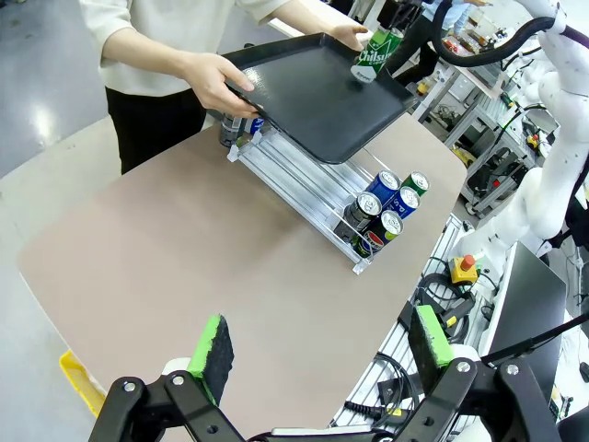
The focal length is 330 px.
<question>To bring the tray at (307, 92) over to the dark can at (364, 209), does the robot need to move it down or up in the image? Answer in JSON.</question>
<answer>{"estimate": "down"}</answer>
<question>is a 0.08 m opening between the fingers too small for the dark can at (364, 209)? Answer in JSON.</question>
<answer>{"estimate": false}</answer>
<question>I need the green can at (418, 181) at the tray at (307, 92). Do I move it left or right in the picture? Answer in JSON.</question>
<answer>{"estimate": "left"}</answer>
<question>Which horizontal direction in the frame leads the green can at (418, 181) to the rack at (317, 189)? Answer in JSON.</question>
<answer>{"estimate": "left"}</answer>
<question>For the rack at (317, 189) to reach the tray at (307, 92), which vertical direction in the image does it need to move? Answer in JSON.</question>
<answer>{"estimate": "up"}</answer>
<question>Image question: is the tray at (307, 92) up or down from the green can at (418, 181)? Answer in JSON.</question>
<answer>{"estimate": "up"}</answer>
